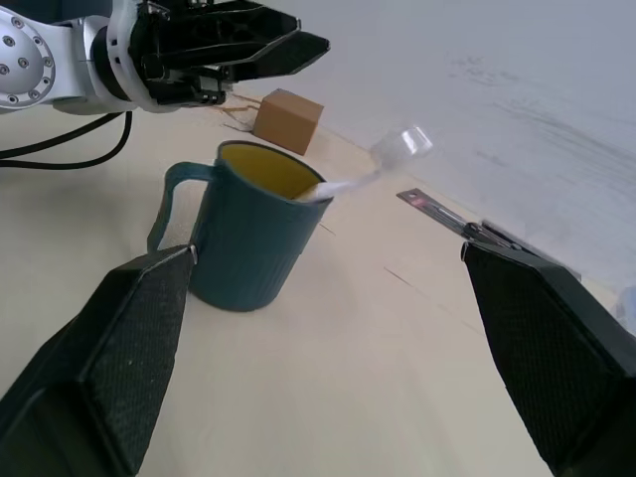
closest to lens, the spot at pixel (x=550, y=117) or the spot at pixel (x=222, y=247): the spot at pixel (x=222, y=247)
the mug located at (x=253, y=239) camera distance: 235 millimetres
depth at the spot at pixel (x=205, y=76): 234 millimetres
